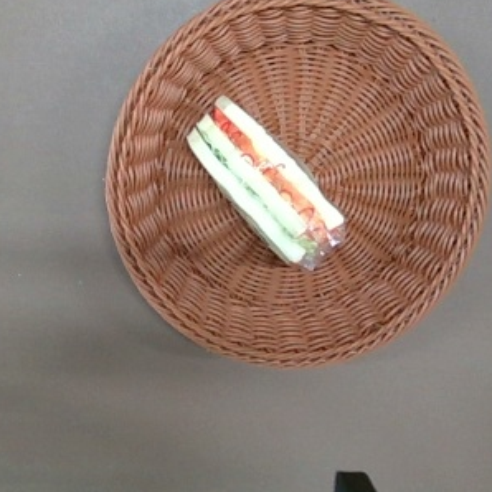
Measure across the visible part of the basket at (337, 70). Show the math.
True size: about 29.0 cm
Opposite edges: (119, 115), (476, 234)
Apparent size = sqrt((476 - 119)^2 + (234 - 115)^2) = 376 px
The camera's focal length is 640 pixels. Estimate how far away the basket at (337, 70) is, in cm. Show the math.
Depth = focal length * true size / apparent size = 640 * 29.0 / 376 = 49.4 cm
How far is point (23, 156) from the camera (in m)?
0.536
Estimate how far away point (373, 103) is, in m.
0.514
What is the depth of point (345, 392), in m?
0.590
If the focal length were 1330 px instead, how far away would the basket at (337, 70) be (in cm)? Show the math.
Depth = focal length * true size / apparent size = 1330 * 29.0 / 376 = 102.6 cm
